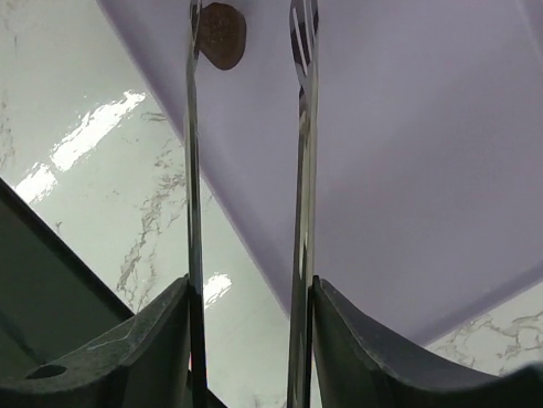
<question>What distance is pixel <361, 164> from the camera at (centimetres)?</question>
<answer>Roughly 27.1 cm</answer>
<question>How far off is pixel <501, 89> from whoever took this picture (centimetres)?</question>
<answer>Roughly 27.1 cm</answer>
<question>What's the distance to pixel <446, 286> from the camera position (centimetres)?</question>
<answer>Roughly 28.6 cm</answer>
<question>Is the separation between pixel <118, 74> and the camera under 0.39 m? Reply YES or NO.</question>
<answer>YES</answer>
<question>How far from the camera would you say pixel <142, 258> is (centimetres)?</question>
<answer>Roughly 27.0 cm</answer>
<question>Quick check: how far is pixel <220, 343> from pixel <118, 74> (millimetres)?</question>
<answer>Roughly 180 mm</answer>
